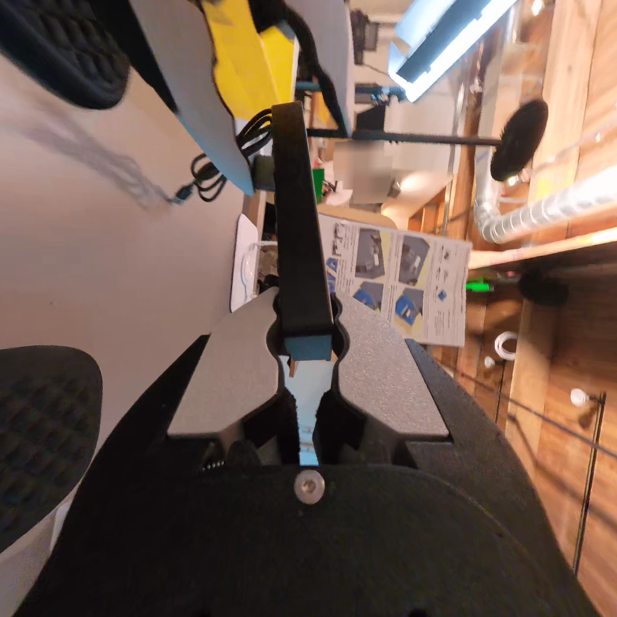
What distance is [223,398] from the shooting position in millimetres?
71

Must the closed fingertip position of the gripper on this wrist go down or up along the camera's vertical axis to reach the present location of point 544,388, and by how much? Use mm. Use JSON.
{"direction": "down", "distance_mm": 885}

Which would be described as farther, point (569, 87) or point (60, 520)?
point (569, 87)

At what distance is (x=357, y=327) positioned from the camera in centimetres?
9.9

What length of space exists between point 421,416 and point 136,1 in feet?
0.593

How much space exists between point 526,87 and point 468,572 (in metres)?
4.875

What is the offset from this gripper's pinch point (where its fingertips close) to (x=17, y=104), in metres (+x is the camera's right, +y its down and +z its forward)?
(-0.177, -0.116, 0.013)

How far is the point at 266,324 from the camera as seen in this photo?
100 millimetres

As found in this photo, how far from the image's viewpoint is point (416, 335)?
0.660m

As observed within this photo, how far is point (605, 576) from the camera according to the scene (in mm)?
2142

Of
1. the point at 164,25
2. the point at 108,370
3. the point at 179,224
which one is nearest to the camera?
the point at 164,25

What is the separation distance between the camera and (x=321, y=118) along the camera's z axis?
1.897 m

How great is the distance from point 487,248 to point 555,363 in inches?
70.88

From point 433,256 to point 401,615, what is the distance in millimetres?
728

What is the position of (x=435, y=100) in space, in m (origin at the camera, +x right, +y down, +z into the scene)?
(2.235, -3.662, 4.563)

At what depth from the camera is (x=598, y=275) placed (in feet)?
7.950

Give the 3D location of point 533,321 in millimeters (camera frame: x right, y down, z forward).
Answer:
(2441, 145, 2812)

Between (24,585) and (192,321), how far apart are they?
287mm

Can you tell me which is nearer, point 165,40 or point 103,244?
point 165,40

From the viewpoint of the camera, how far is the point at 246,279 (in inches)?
25.11

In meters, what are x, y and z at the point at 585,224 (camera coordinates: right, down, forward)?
(2.743, -0.829, 2.565)

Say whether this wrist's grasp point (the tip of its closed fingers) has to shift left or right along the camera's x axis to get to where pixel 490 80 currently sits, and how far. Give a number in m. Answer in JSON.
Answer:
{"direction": "right", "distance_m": 2.191}

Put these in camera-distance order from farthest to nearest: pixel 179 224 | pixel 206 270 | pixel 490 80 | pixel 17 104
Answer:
1. pixel 490 80
2. pixel 206 270
3. pixel 179 224
4. pixel 17 104

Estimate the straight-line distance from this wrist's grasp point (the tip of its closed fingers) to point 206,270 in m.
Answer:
0.345

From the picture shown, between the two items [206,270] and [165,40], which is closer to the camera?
[165,40]

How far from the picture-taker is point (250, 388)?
7.4 centimetres

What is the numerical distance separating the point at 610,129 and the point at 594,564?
391.7 cm
